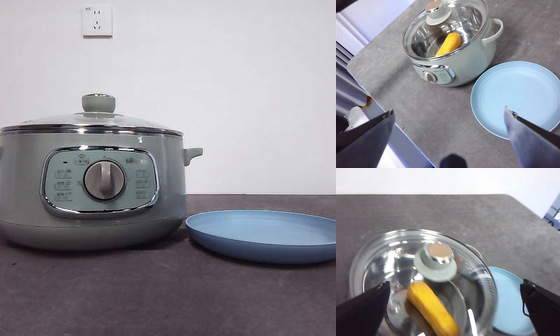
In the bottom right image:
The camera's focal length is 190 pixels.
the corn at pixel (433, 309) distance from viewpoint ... 35 cm
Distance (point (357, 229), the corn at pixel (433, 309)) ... 36 cm
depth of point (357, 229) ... 57 cm
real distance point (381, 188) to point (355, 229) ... 24 cm
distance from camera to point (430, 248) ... 30 cm
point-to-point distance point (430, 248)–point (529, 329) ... 33 cm
